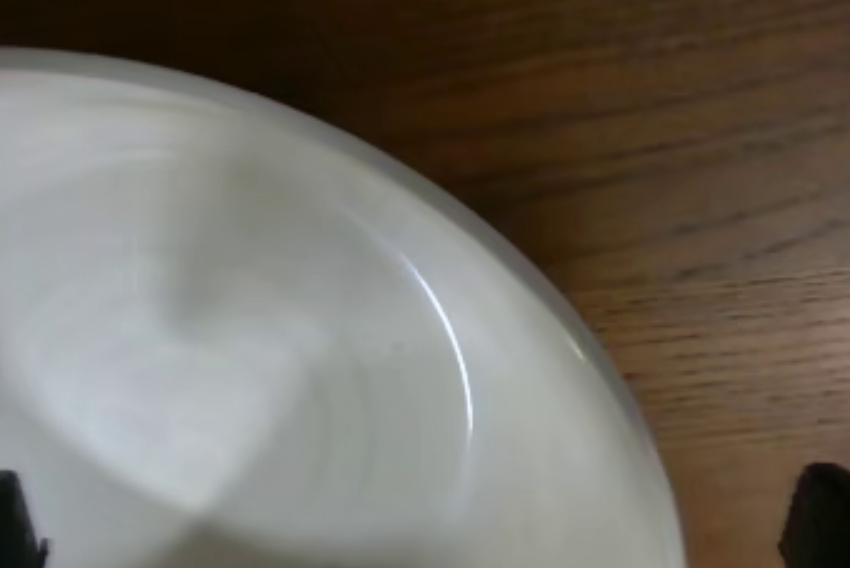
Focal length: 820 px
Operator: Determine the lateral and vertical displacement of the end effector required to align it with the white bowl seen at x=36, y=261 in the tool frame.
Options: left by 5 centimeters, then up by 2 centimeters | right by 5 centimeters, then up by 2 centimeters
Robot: left by 5 centimeters, then up by 2 centimeters
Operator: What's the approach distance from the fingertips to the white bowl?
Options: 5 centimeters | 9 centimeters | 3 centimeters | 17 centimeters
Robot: 3 centimeters
